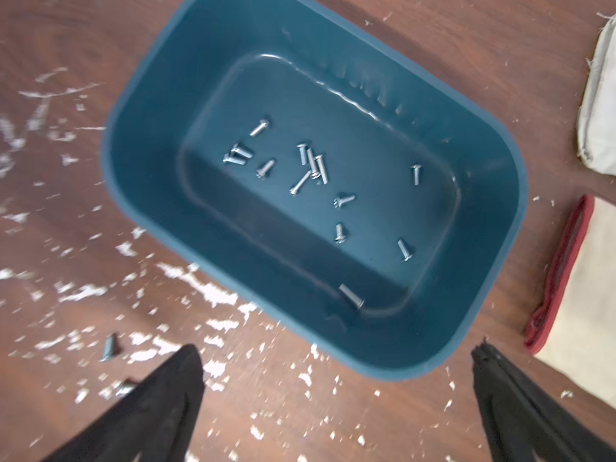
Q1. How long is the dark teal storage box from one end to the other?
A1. 9.5 in

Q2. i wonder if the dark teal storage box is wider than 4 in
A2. Yes

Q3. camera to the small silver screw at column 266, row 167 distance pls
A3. 9.0 in

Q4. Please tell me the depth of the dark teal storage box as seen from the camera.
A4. 9.3 in

